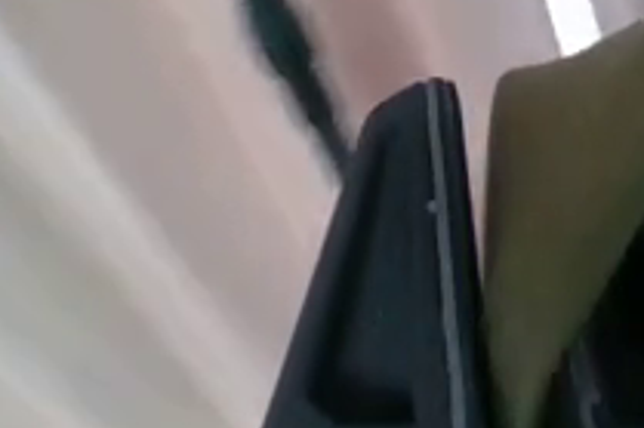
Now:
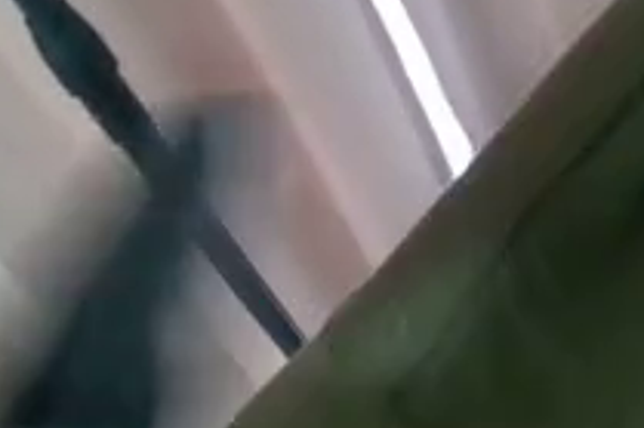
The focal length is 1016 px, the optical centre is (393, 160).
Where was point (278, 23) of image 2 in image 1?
[457, 15]
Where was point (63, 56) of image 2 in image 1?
[264, 40]
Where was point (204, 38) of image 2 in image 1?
[380, 23]
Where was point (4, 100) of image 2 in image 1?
[178, 66]
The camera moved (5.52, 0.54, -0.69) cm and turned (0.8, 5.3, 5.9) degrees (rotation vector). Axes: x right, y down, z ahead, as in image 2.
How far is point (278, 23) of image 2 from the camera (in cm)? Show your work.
Same point in image 1: (457, 15)
Lens distortion: small
Corrected for the turn = (457, 15) rotated by (-0.8, -5.3, -5.9) degrees = (349, 29)
Disparity in x = 349 - 278 = 71 px
Pixels from centre = 349 - 393 = -44 px
Depth = (focal length · move right - pixels from centre · move ahead) / disparity = (1016 · 5.52 - (-44) · (-0.69)) / 71 = (5608.32 - 30.36) / 71 = 5577.96 / 71 = 78.6 cm
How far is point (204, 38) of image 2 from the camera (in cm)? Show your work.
Same point in image 1: (380, 23)
Lens distortion: small
Corrected for the turn = (380, 23) rotated by (-0.8, -5.3, -5.9) degrees = (273, 44)
Disparity in x = 273 - 204 = 69 px
Pixels from centre = 273 - 393 = -120 px
Depth = (focal length · move right - pixels from centre · move ahead) / disparity = (1016 · 5.52 - (-120) · (-0.69)) / 69 = (5608.32 - 82.8) / 69 = 5525.52 / 69 = 80.1 cm
